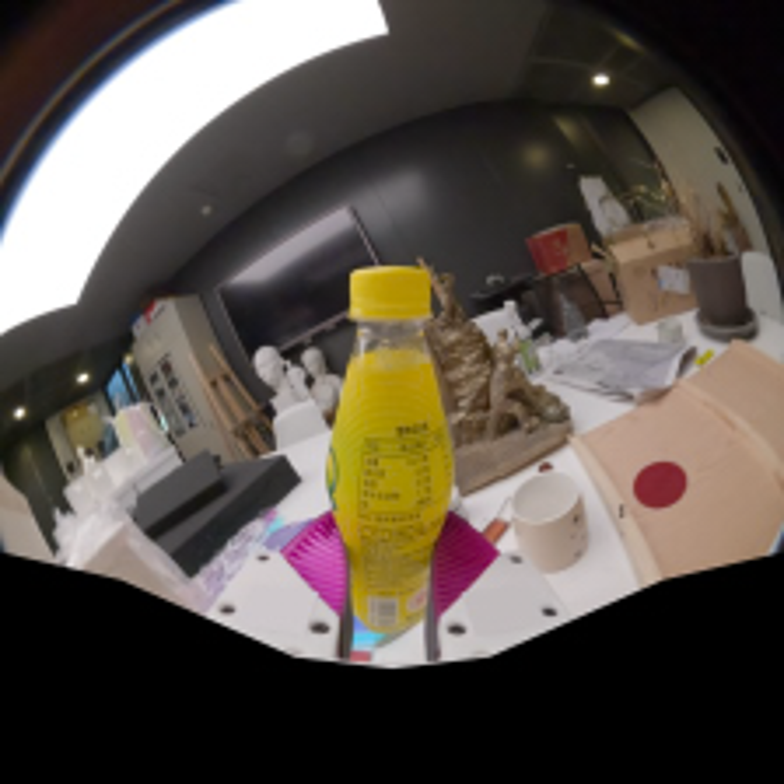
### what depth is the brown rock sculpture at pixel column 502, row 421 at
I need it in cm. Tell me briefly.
Roughly 57.2 centimeters.

